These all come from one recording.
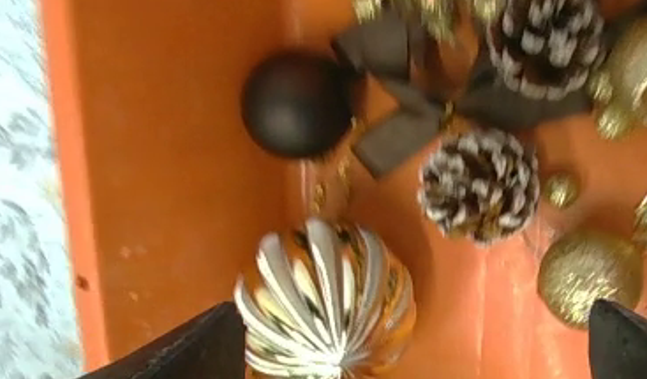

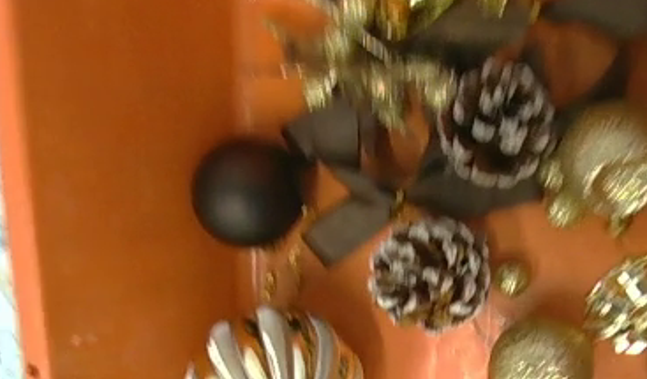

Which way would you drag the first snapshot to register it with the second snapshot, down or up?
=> Down
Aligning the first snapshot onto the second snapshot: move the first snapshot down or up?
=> Down
